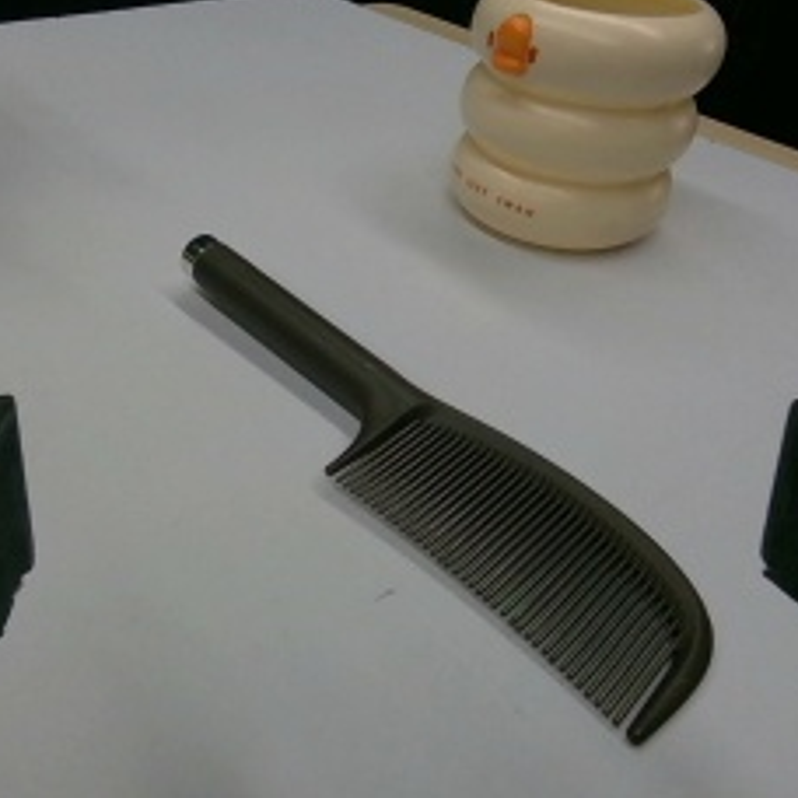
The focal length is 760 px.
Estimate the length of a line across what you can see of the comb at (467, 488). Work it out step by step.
Physical size ≈ 21.3 cm
Edges: (191, 246), (694, 687)
Size in pixels = sqrt((694 - 191)^2 + (687 - 246)^2) = 669 px
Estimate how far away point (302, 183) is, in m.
0.382
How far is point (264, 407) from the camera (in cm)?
25.2
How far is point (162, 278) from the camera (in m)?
0.308
